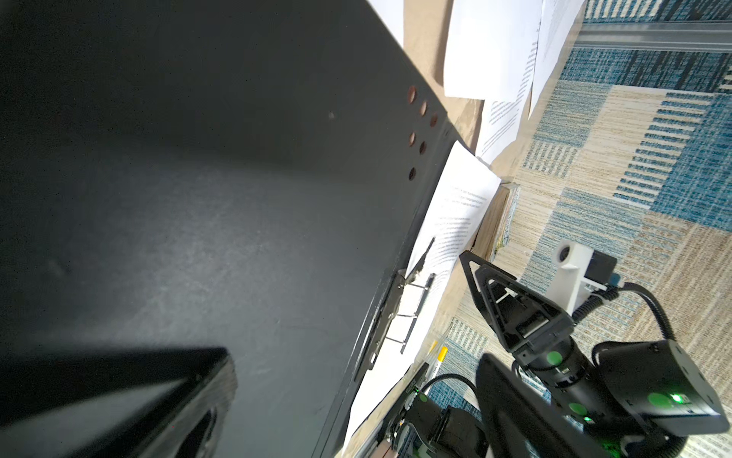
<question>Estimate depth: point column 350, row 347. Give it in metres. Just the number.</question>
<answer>0.174</answer>
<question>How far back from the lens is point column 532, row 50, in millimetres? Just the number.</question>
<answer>241</answer>
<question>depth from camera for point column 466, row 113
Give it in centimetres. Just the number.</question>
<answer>17.5</answer>
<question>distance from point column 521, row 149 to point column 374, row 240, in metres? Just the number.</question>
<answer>0.481</answer>
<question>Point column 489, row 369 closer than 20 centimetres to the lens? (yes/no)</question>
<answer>yes</answer>
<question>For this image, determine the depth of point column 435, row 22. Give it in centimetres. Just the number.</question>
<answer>10.8</answer>
